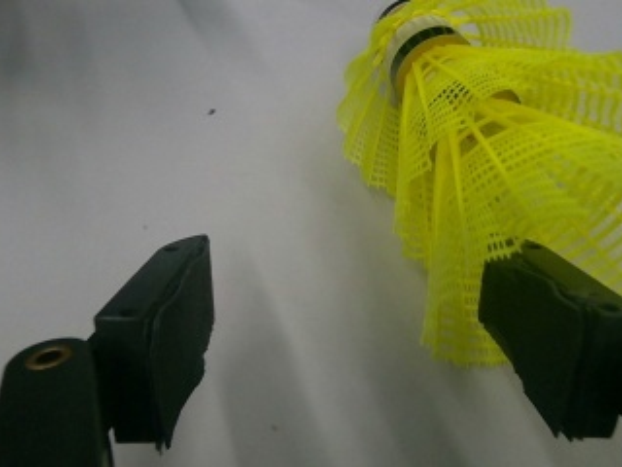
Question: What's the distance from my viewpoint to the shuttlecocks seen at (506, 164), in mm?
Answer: 82 millimetres

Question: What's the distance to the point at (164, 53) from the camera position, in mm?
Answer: 182 millimetres

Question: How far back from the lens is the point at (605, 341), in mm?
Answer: 62 millimetres

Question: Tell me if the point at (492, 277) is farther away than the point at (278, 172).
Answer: Nope

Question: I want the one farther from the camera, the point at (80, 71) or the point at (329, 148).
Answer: The point at (80, 71)

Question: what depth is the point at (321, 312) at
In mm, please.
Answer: 119 millimetres

